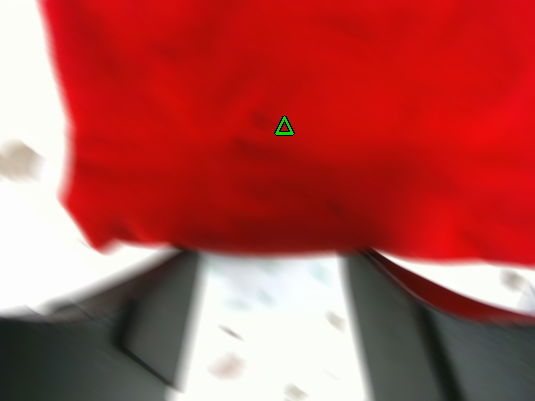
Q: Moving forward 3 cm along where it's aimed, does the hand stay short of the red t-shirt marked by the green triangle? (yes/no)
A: no
